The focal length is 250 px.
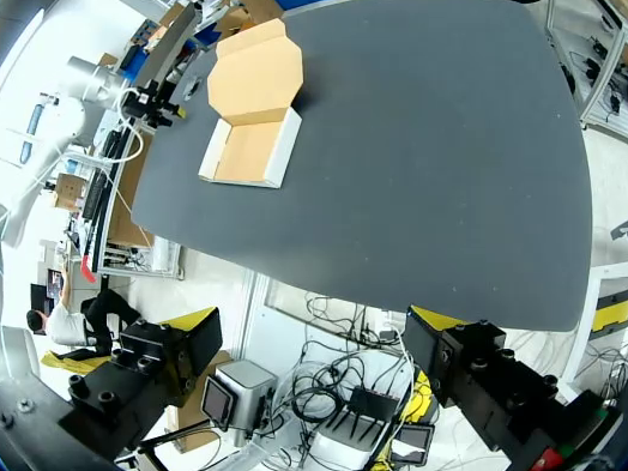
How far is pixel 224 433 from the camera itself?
930 millimetres

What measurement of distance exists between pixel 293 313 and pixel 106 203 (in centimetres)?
122.6

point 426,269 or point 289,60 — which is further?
point 289,60

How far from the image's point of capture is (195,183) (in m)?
0.548

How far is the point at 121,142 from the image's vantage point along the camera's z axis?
110.1 cm

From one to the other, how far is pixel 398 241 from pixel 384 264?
35 mm

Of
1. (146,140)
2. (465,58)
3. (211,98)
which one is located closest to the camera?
(465,58)

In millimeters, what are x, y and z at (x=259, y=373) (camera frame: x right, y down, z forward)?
(-265, 675, 1084)

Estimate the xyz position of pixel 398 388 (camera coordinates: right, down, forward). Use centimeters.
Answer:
(33.9, 62.5, 84.5)

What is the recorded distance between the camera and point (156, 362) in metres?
0.062

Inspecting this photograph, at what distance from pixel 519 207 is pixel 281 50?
0.449 m

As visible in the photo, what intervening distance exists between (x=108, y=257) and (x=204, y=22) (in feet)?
9.715

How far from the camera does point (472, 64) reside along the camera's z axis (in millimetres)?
290

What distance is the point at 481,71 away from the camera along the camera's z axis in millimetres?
282

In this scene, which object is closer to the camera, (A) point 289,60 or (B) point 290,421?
(A) point 289,60

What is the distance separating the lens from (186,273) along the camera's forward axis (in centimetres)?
165.8

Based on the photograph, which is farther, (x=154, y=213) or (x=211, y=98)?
(x=154, y=213)

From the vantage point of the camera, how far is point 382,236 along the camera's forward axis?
329 millimetres

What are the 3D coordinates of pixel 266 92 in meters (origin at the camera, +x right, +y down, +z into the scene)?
(-0.089, -0.264, 0.410)

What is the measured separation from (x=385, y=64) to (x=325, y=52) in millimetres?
152

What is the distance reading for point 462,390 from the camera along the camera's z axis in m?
0.060

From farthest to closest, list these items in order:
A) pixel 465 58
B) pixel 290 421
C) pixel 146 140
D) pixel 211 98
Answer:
pixel 146 140
pixel 290 421
pixel 211 98
pixel 465 58

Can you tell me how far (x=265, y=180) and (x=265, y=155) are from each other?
0.292ft
